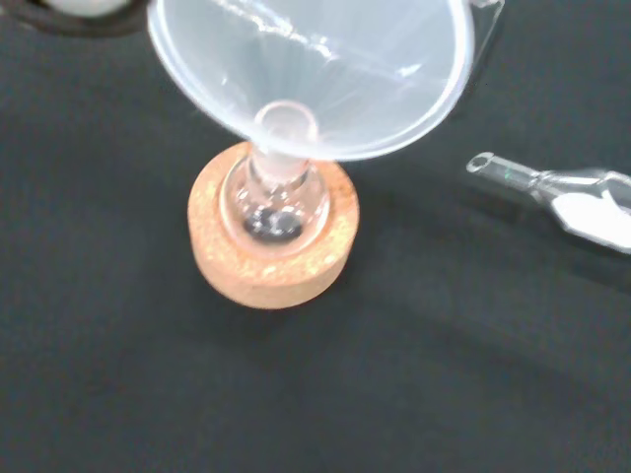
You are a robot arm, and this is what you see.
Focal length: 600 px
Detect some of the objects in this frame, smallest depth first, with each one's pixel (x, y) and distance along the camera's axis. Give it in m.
- cork ring stand: [244, 278], 0.262 m
- clear glass tube: [592, 204], 0.318 m

